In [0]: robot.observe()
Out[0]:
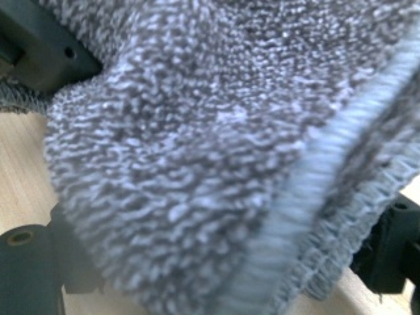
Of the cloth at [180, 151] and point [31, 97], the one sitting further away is point [31, 97].
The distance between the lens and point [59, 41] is 6.0 centimeters.
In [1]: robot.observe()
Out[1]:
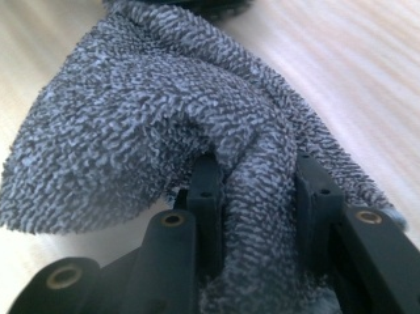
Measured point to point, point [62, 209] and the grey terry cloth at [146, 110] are 3.6 centimeters apart.
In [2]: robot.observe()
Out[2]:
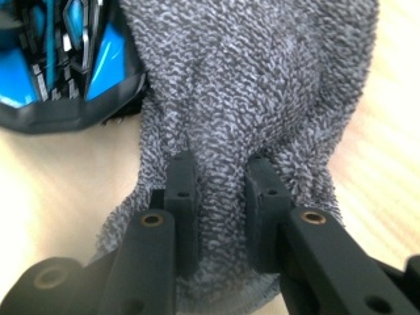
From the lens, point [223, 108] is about 8.1 centimeters away.
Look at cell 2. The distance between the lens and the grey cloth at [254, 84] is 8.1 centimeters.
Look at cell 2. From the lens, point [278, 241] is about 7.1 centimeters away.
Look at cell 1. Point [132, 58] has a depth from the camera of 9.1 centimeters.
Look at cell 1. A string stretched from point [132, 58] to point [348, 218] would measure 7.7 centimeters.
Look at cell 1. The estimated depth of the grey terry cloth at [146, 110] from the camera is 8.1 centimeters.
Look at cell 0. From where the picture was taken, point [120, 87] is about 6.1 centimeters away.
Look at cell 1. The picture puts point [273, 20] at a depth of 13.3 centimeters.
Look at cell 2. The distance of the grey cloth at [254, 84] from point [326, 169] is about 4.1 centimeters.
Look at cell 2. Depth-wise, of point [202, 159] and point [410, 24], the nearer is point [202, 159].
